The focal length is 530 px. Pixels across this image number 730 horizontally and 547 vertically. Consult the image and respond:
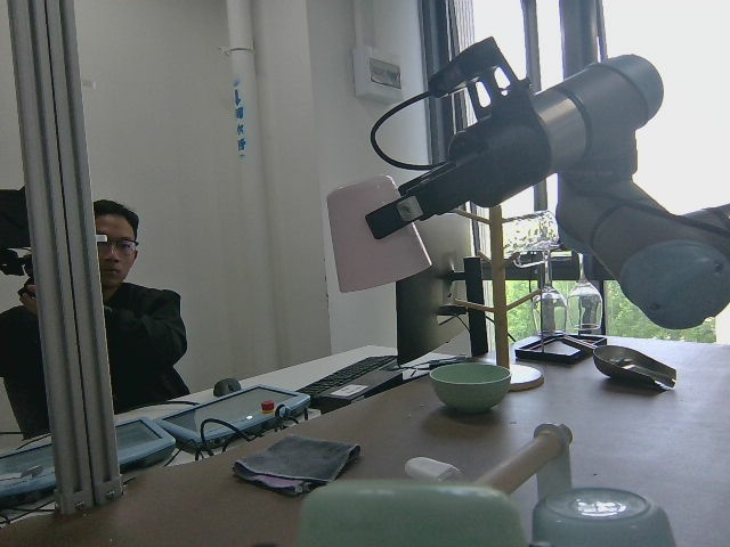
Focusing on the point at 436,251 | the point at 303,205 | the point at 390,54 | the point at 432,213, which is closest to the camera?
the point at 432,213

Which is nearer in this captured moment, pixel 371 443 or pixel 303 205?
pixel 371 443

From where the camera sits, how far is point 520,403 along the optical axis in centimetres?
88.5

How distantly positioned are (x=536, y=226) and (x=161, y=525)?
2.674ft

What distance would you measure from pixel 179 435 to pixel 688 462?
2.916 feet

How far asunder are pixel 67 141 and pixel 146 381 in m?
0.972

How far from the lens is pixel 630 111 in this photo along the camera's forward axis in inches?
18.98

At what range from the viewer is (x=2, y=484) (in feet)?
2.764

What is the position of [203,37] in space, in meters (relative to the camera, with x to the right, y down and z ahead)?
(-0.885, -1.311, 2.897)

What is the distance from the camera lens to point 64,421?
0.590 metres

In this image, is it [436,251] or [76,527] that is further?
[436,251]

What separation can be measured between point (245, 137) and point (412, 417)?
2197 millimetres

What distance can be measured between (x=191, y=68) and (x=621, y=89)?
279.7 cm

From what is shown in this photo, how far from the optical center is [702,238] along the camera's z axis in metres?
0.479

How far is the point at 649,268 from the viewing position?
0.486m

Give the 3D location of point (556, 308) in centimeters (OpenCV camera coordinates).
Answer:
(44.7, 7.4, 124.7)

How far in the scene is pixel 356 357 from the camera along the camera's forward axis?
178.7 cm

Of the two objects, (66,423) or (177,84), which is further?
(177,84)

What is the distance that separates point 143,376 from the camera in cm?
142.0

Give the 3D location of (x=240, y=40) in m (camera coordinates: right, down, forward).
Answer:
(-0.644, -1.214, 2.722)

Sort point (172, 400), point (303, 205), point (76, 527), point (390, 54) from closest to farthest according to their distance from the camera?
point (76, 527) < point (172, 400) < point (303, 205) < point (390, 54)

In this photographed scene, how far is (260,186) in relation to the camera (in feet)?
9.061

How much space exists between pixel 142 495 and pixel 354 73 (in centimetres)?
254.9
